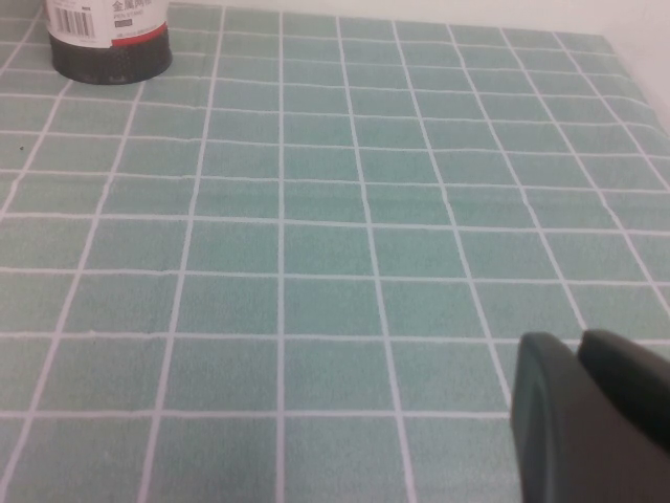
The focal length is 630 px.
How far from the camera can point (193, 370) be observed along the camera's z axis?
23.7 cm

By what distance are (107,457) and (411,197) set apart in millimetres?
196

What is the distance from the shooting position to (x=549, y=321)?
0.893 feet

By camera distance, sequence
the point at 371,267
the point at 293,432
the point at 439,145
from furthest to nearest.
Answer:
1. the point at 439,145
2. the point at 371,267
3. the point at 293,432

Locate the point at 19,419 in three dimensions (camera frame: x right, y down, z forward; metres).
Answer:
(-0.104, 0.055, 0.216)

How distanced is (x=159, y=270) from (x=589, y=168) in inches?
9.86

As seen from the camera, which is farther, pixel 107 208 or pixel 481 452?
pixel 107 208

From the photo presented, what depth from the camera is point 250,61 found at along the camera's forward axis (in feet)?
1.42

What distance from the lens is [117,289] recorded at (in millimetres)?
265

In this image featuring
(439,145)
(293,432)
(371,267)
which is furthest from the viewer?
(439,145)

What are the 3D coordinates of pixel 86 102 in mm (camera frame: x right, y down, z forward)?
(-143, -93, 379)

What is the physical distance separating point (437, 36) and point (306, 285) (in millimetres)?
293

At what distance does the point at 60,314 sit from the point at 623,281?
0.25 metres

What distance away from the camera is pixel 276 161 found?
1.134 ft

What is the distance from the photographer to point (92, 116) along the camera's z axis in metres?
0.37

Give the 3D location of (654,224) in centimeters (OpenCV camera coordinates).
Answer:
(17.2, -1.8, 33.3)

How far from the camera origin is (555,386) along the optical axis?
9.7cm

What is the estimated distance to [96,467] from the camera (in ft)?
0.67

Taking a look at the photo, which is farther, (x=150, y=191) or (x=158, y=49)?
(x=158, y=49)

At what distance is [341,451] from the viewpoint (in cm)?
21.7

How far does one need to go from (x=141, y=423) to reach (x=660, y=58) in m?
0.52

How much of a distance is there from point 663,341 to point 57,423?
24.2cm

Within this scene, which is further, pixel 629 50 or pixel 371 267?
pixel 629 50
